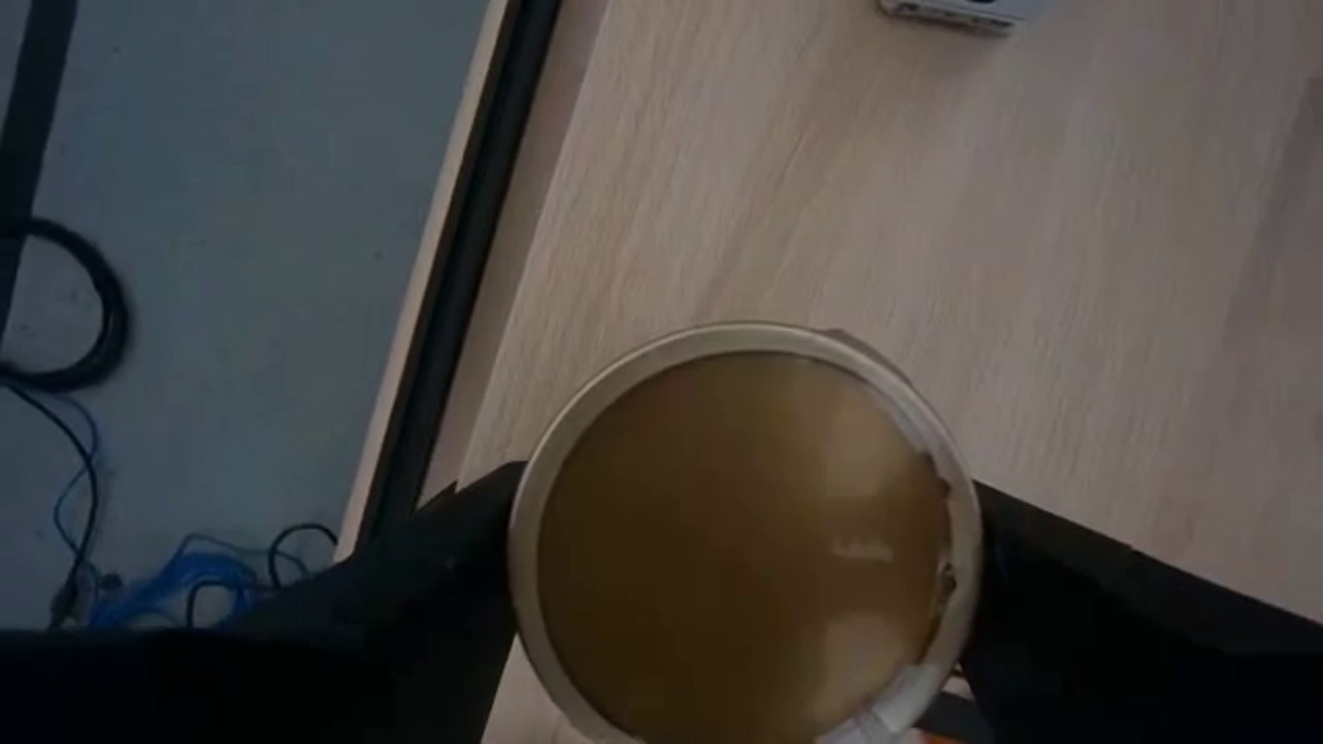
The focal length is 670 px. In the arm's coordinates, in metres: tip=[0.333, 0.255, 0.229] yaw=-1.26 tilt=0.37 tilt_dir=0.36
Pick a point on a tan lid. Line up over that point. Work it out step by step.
Tan lid: pixel (734, 525)
Where the gripper would land: (728, 496)
Gap right in the image ≈ 0.000 m
Gap up in the image ≈ 0.000 m
Image right, in the arm's axes = (cos(yaw), sin(yaw)) = (cos(-1.26), sin(-1.26)) = (0.306, -0.952)
Image up, in the arm's axes = (-sin(yaw), cos(yaw)) = (0.952, 0.306)
Move = gap right × image right + gap up × image up = 0.000 × (0.306, -0.952) + 0.000 × (0.952, 0.306) = (0.000, 0.000) m
Target = tip + move = (0.333, 0.255) + (0.000, 0.000) = (0.333, 0.255) m
Length of the move = √(0.000² + 0.000²) = 0.000 m
Lined up already (within 0.02 m)? 0.000 < 0.02, so yes
